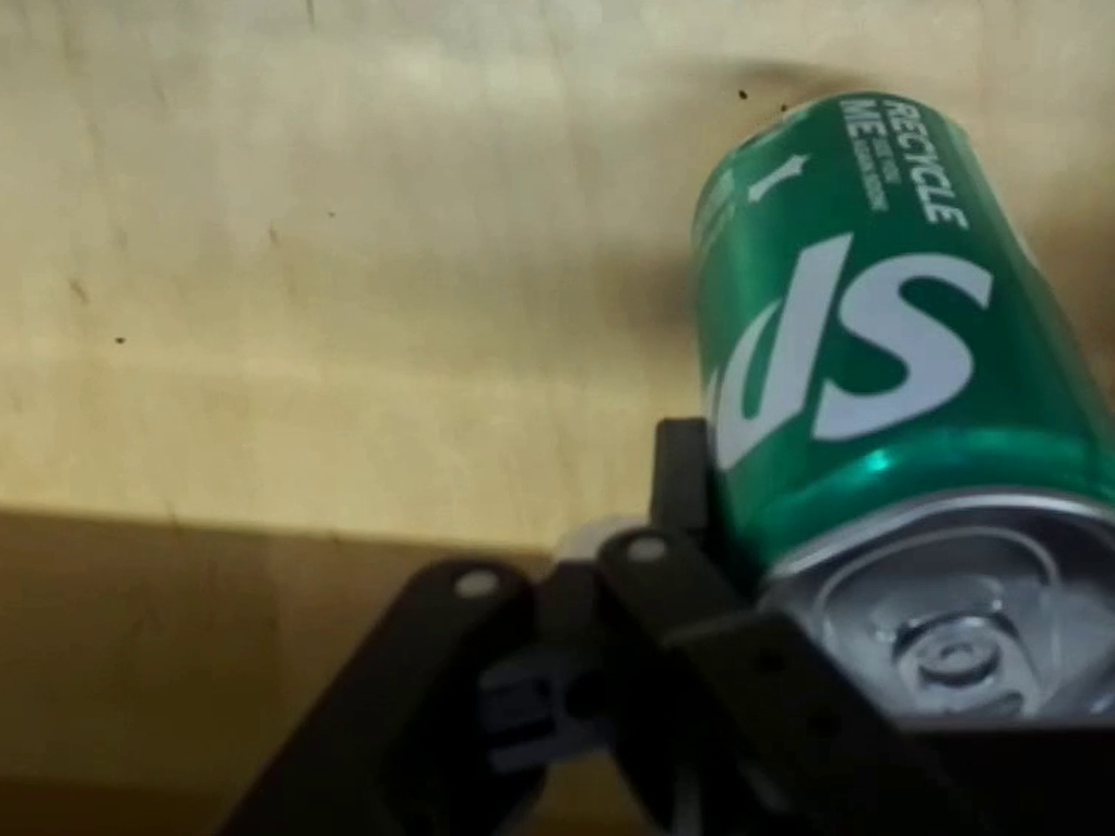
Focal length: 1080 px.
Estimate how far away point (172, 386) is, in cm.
25.6
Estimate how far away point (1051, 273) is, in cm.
24.0
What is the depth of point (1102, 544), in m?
0.13
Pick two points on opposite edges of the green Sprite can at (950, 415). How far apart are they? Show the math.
True size ≈ 5.2 cm
Opposite edges: (730, 535), (1077, 347)
Size in the image = √((1077 - 730)² + (535 - 347)²) = 395 px
